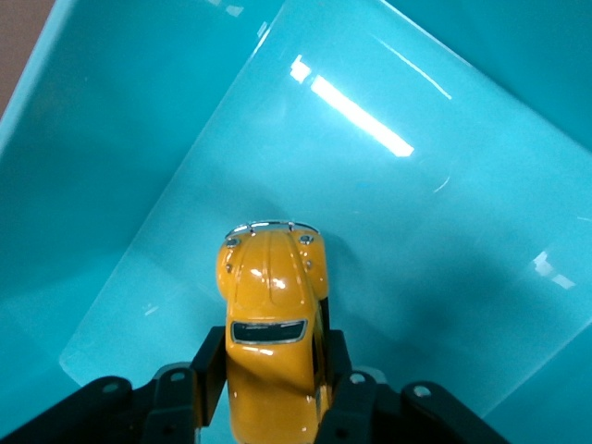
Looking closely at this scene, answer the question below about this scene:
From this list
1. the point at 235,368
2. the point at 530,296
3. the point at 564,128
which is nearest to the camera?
the point at 235,368

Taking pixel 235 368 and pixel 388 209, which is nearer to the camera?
pixel 235 368

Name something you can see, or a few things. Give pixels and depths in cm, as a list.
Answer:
- yellow beetle car [274,324]: 14.2 cm

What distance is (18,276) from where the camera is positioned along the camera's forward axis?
157mm

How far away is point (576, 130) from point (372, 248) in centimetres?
10.6

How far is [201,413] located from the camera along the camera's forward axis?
0.121 meters

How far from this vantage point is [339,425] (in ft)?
0.288

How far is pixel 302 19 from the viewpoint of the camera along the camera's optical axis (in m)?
0.185

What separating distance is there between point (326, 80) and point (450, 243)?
108mm

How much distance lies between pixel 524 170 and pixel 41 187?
213 mm

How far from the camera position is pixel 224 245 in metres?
0.159

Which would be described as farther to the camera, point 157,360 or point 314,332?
point 157,360

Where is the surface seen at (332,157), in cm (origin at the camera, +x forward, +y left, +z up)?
(19.3, -1.8, 3.7)

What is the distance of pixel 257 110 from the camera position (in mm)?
196

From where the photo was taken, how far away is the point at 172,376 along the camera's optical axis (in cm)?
11.6

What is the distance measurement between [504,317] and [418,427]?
0.377ft

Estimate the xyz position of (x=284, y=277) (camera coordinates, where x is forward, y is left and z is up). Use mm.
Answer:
(146, 6, -21)

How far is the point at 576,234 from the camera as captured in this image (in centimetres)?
17.5
